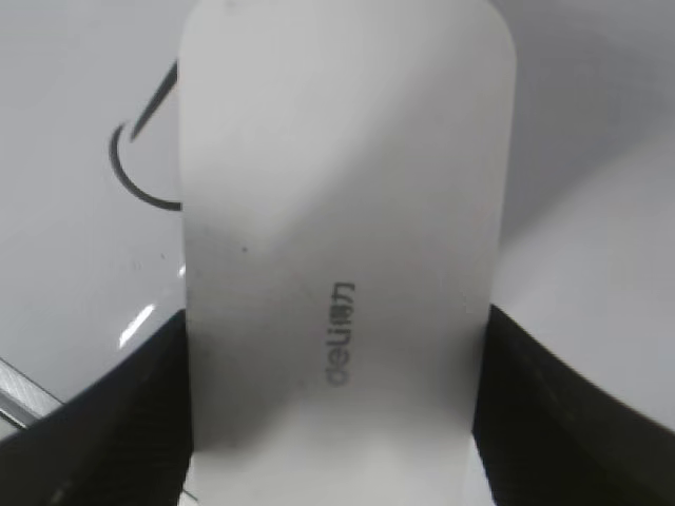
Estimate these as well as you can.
[request] Give a pixel on an eraser, and its distance along the optical axis in mm.
[reply] <338, 211>, 105 mm
[request] Tell me how far it is between the spot at pixel <465, 222> and the spot at pixel <282, 284>. (Unit: mm) Number only.
[reply] 40
